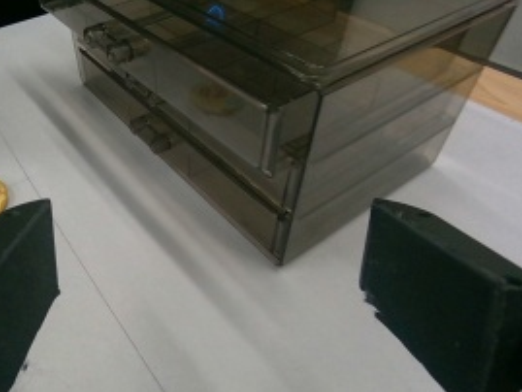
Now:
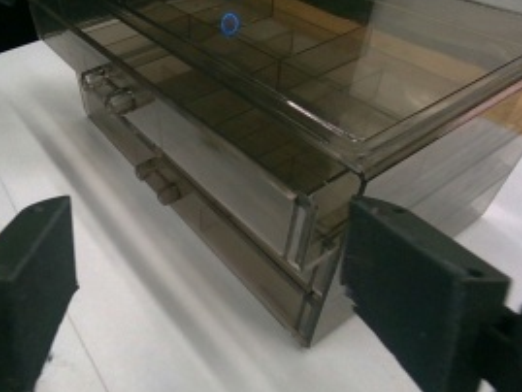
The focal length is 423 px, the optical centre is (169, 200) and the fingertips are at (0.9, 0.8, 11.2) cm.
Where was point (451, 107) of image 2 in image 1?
[394, 47]
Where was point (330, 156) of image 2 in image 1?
[297, 79]
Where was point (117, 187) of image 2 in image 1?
[111, 143]
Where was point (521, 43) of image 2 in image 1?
[454, 4]
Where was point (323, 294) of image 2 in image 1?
[292, 210]
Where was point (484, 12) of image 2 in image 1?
out of view
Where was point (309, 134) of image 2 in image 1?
[282, 66]
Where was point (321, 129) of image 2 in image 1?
[291, 61]
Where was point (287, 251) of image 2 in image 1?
[261, 161]
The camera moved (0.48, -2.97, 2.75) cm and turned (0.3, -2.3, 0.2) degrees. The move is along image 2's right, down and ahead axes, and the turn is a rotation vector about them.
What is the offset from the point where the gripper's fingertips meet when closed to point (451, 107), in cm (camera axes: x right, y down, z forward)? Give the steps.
Match in image 1: (394, 47)
Lens distortion: small
With the camera's turn undone = (394, 47) rotated by (-0.3, 2.3, -0.2) degrees = (415, 45)
Parallax in y = 45 - 107 = -62 px
Pixels from centre = 45 - 200 = -155 px
Depth = (focal length * move down - pixels from centre * move ahead) / parallax = (423 * (-2.97) - (-155) * 2.75) / (-62) = (-1256.31 - (-426.25)) / (-62) = -830.06 / (-62) = 13.4 cm
Right of the camera = (x - centre x) * depth / focal length = (451 - 169) * 13.4 / 423 = 8.9 cm
Down from the camera = (y - centre y) * depth / focal length = (107 - 200) * 13.4 / 423 = -2.9 cm
From the fingertips = (right, down, depth) - fingertips = (8.9, -2.9, 13.4) - (0.9, 0.8, 11.2) = (8.0, -3.7, 2.2) cm
Is that point where the fingertips would close? no
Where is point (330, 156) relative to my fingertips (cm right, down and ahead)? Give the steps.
Match in image 1: (297, 79)
Lens distortion: small
With the camera's turn undone = (297, 79) rotated by (-0.3, 2.3, -0.2) degrees = (315, 79)
Parallax in y = 79 - 156 = -77 px
Pixels from centre = 79 - 200 = -121 px
Depth = (focal length * move down - pixels from centre * move ahead) / parallax = (423 * (-2.97) - (-121) * 2.75) / (-77) = (-1256.31 - (-332.75)) / (-77) = -923.56 / (-77) = 12.0 cm
Right of the camera = (x - centre x) * depth / focal length = (330 - 169) * 12.0 / 423 = 4.6 cm
Down from the camera = (y - centre y) * depth / focal length = (156 - 200) * 12.0 / 423 = -1.2 cm
From the fingertips = (right, down, depth) - fingertips = (4.6, -1.2, 12.0) - (0.9, 0.8, 11.2) = (3.7, -2.0, 0.8) cm
Is that point where the fingertips would close? maybe
